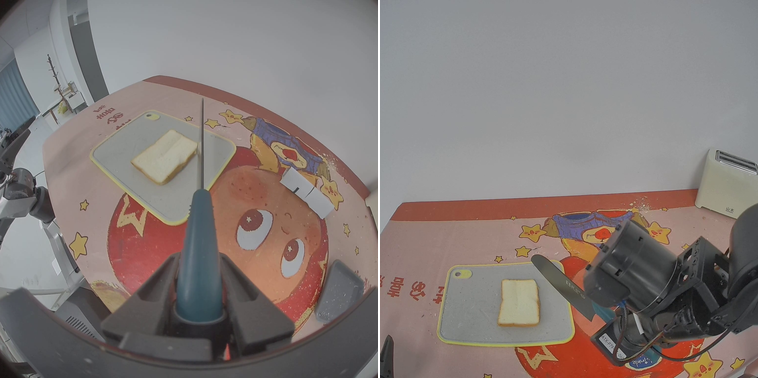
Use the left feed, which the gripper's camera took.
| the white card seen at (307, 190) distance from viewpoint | 16.7 centimetres |
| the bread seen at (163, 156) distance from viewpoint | 21.3 centimetres |
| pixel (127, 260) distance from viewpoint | 15.0 centimetres |
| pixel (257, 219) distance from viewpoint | 17.2 centimetres |
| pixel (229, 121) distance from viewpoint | 28.7 centimetres |
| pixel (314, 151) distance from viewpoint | 24.8 centimetres |
